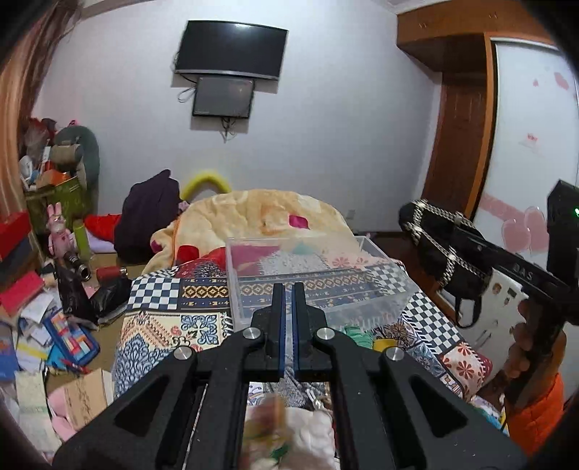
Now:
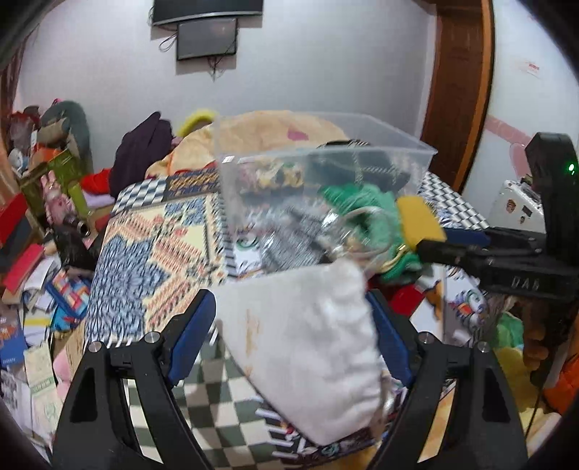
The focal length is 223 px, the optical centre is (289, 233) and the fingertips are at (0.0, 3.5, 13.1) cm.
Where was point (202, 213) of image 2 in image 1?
[214, 333]
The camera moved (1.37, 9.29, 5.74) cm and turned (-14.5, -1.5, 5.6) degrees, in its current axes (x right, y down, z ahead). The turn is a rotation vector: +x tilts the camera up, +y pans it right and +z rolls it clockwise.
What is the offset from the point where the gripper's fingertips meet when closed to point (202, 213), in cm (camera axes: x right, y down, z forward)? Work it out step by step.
In image 1: (214, 333)
Lens distortion: too large to triangulate
Depth by eye: about 23.1 cm
Right of the camera: about -9.6 cm
Down from the camera: about -2.2 cm
From the fingertips = (right, down, depth) - fingertips = (-9.6, -2.2, 23.1) - (0.0, 3.5, 13.1) = (-9.6, -5.7, 10.0) cm
Would closing now pinch that exact spot? no
